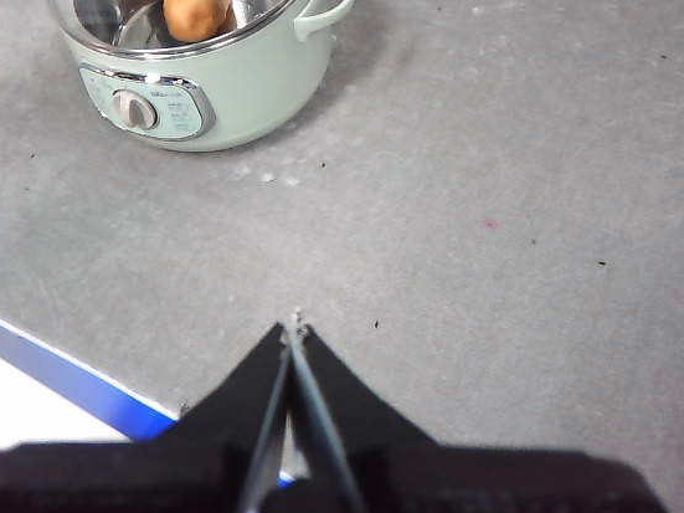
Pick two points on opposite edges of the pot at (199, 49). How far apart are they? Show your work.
Real span ~ 22.8 cm
Edge pixels: (66, 41), (332, 41)
Span in the image = 332 - 66 = 266 px
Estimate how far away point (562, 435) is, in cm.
38.7
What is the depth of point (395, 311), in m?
0.446
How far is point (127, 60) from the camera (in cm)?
44.0
